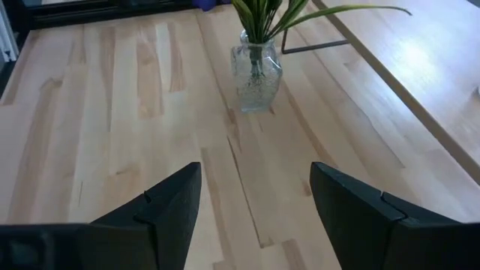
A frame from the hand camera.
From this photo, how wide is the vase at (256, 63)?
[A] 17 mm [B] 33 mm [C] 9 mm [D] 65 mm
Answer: [D] 65 mm
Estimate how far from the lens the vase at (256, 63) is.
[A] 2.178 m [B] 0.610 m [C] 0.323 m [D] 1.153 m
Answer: [C] 0.323 m
